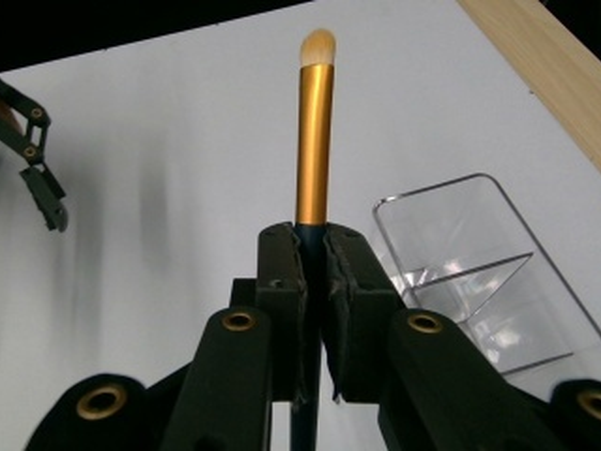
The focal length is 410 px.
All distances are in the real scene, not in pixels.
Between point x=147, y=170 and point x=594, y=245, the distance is 34.5cm.
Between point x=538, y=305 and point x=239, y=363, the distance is 18.1cm.
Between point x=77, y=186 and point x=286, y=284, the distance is 32.1cm.
